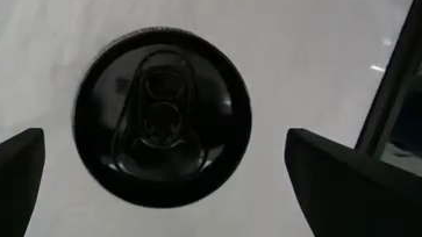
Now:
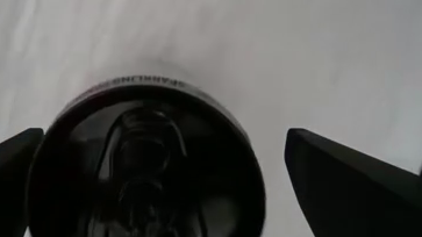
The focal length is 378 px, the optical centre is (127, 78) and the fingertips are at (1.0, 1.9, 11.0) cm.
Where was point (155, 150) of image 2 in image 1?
[174, 80]
